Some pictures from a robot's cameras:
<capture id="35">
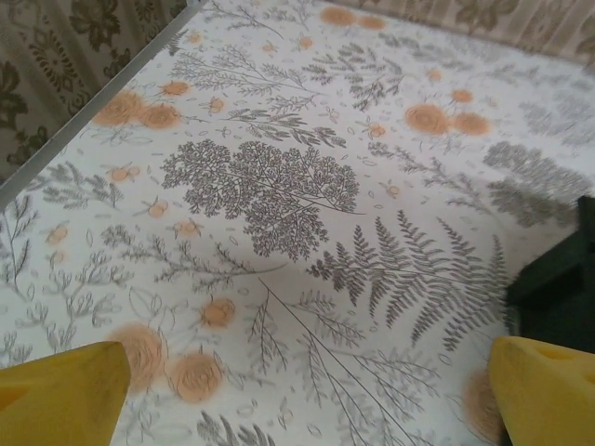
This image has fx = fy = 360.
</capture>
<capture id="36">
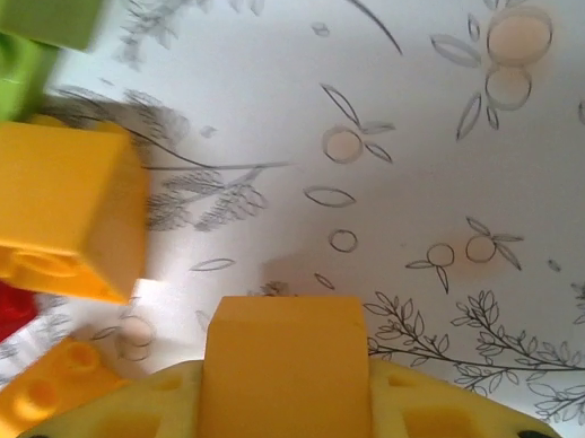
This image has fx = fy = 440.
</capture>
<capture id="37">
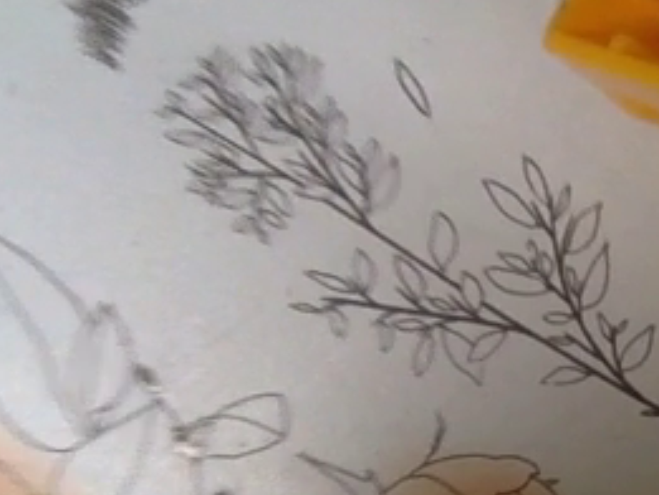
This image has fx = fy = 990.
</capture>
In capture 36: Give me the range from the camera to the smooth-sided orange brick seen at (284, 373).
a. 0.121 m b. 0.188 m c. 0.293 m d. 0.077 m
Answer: d.
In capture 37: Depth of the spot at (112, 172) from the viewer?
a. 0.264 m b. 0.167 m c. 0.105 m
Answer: c.
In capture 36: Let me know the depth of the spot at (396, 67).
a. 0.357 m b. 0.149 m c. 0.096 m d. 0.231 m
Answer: c.
